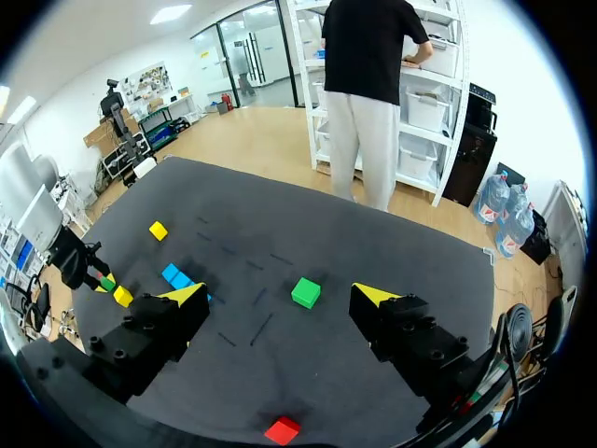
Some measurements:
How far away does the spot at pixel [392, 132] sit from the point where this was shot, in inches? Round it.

It's roughly 24 inches from the lens.

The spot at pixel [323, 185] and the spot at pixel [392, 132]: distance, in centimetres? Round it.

Roughly 96 centimetres.

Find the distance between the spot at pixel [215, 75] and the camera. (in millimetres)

Somewhere near 3131 millimetres.

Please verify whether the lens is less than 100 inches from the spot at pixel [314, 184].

Yep

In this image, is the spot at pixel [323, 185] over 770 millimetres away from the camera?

Yep

